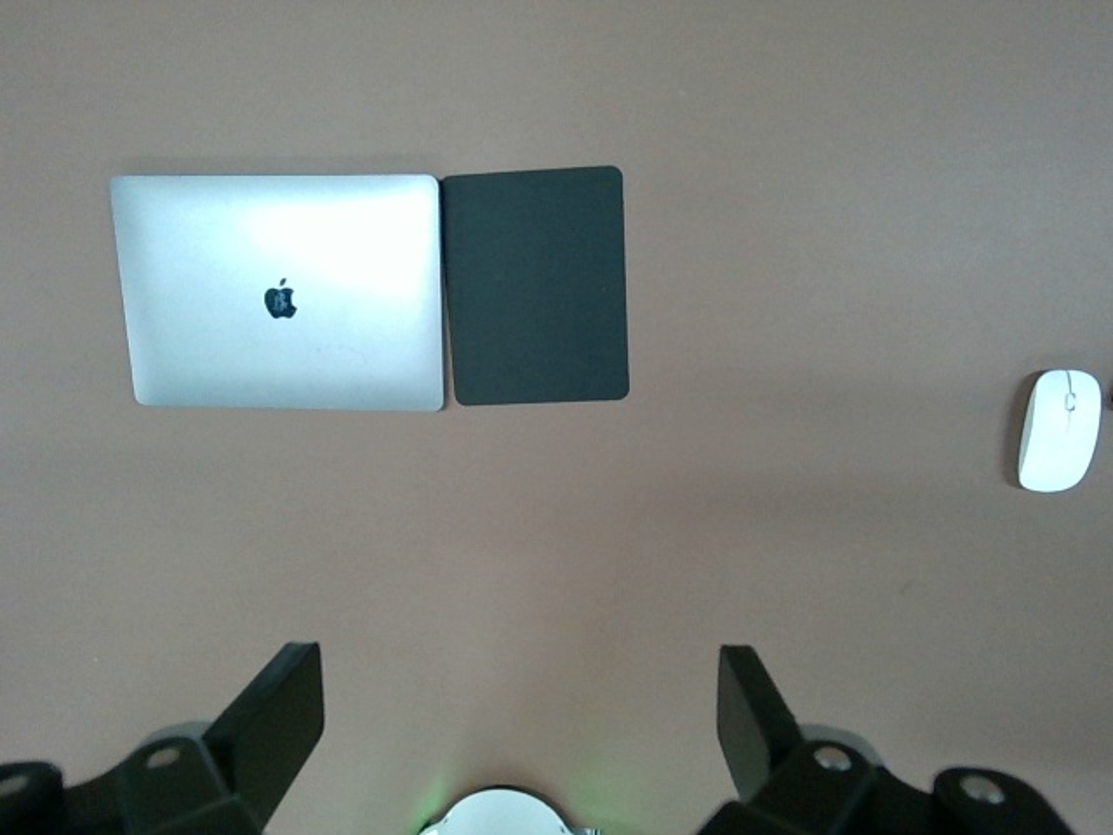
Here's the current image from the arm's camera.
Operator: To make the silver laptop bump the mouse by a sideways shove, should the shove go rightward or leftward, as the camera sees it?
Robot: rightward
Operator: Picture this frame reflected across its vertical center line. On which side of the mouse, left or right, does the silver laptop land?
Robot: right
